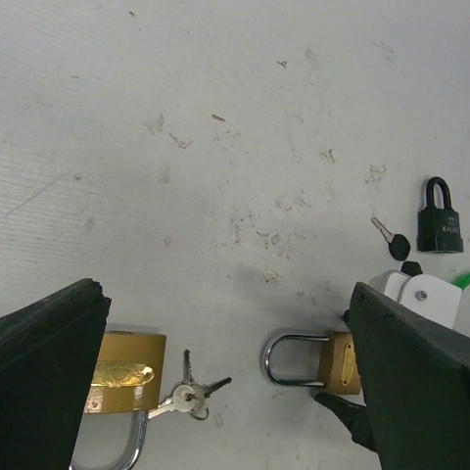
Q1. The black padlock at [440, 220]: still ahead of the fingertips after they advance 16 inches in the direction they face? (yes/no)
A1. No.

Q2. My fingers vs the black padlock at [440, 220]: how far apart, left to right?
A2. Right: 8.9 inches.

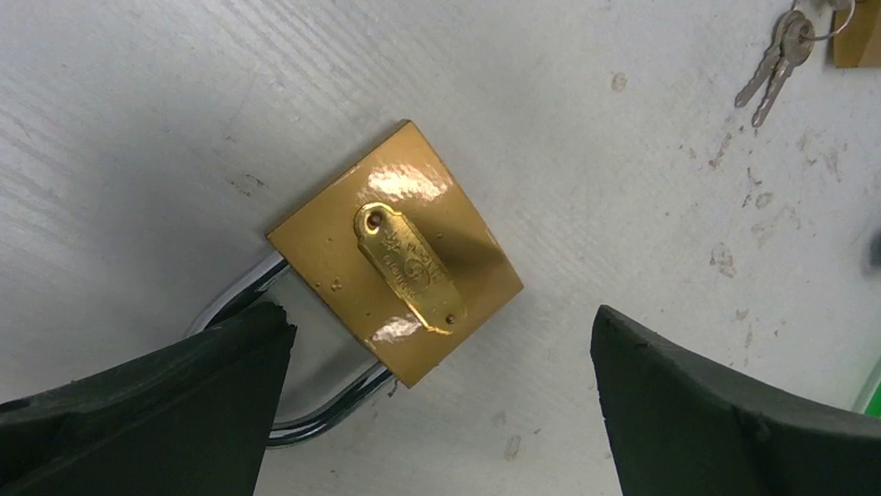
Q3. My fingers vs the large brass padlock at [396, 262]: how far apart, left to right?
A3. Left: 0.4 inches.

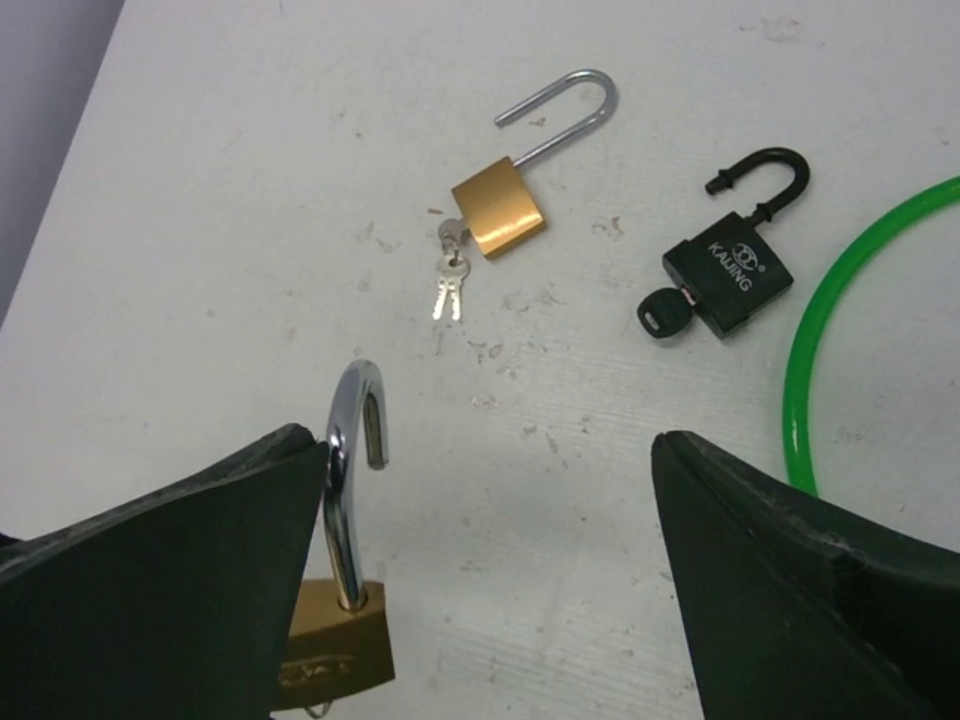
Q4. My fingers vs the black padlock at [726, 279]: how far apart, left to right?
A4. Right: 5.0 inches.

